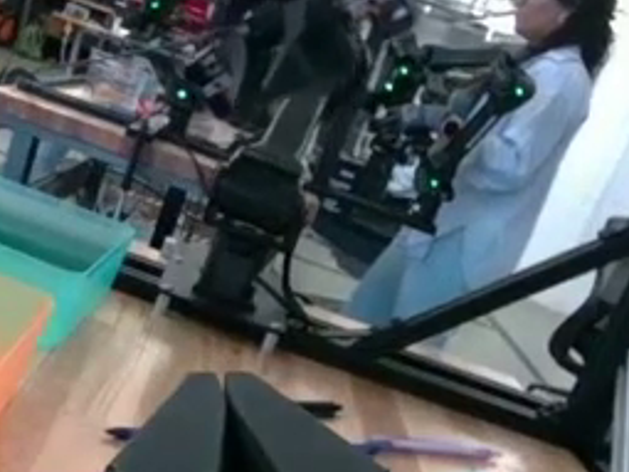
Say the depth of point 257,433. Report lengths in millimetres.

85

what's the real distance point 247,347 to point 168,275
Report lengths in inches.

4.3

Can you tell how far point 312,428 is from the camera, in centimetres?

8.7

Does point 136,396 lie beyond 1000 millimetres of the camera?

No.

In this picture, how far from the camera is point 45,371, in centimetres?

52.7

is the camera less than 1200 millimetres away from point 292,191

Yes.

